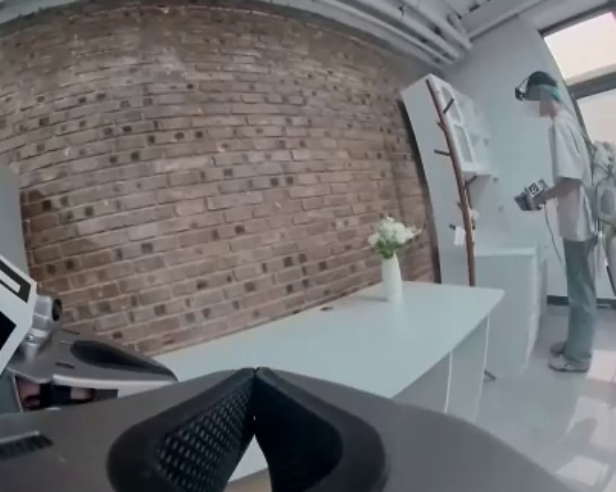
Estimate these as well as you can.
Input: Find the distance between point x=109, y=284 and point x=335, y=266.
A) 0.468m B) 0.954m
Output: B)
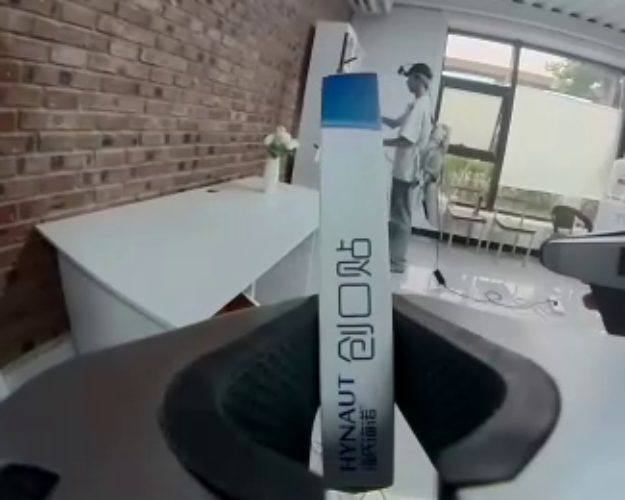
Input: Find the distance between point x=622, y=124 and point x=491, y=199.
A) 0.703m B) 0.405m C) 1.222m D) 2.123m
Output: D)
